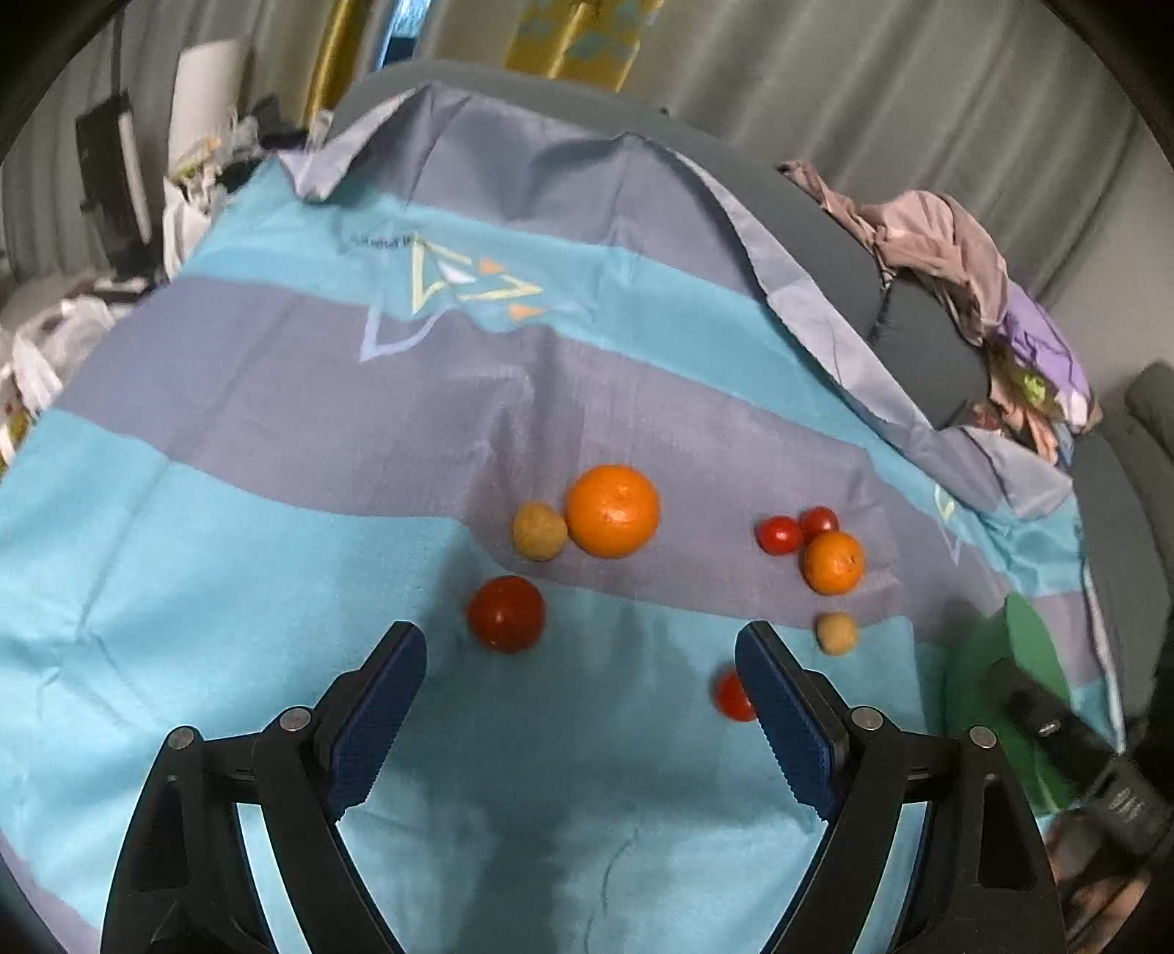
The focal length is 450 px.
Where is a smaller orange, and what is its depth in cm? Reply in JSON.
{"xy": [831, 562], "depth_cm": 25.4}
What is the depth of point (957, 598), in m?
0.337
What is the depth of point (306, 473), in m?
0.196
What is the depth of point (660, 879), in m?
0.138
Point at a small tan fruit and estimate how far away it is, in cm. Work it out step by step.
Position in the image: (540, 531)
Edges: (539, 501), (539, 561)
Span in pixels = 561 - 501 = 60 px
True span ≈ 2.8 cm
Depth = focal length · true span / span in pixels = 450 · 2.8 / 60 = 21.0 cm
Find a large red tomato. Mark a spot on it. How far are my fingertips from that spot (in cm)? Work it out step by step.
Where the fingertips would meet: pixel (583, 621), depth ≈ 13.1 cm
Large red tomato: pixel (507, 613), depth ≈ 17.3 cm
Forward = object depth - fingertip depth = 17.3 - 13.1 = 4.2 cm
Right of the fingertips ≈ -3.0 cm
Down from the fingertips ≈ 0.8 cm
Distance = √(forward² + right² + down²) = √(4.2² + (-3.0)² + 0.8²) = 5.2 cm
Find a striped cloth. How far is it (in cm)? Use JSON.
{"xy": [221, 514], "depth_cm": 16.4}
